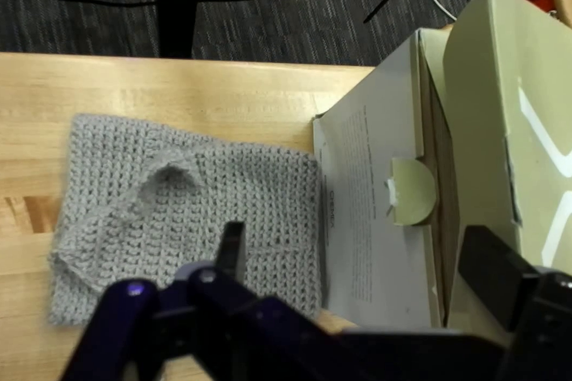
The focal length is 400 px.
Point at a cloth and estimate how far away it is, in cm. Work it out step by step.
Pixel: (190, 216)
Opposite edges: (57, 220), (319, 220)
Apparent span = 319 - 57 = 262 px
Physical span ≈ 18.2 cm
Distance from the camera = focal length · physical span / apparent span = 400 · 18.2 / 262 = 27.8 cm
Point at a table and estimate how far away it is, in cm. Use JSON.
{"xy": [17, 87], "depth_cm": 28.1}
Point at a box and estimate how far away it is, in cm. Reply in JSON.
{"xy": [368, 205], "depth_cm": 22.8}
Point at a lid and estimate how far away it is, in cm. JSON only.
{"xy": [564, 182], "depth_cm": 16.5}
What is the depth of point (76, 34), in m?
1.121
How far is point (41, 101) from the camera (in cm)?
28.4
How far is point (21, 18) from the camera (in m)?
1.087
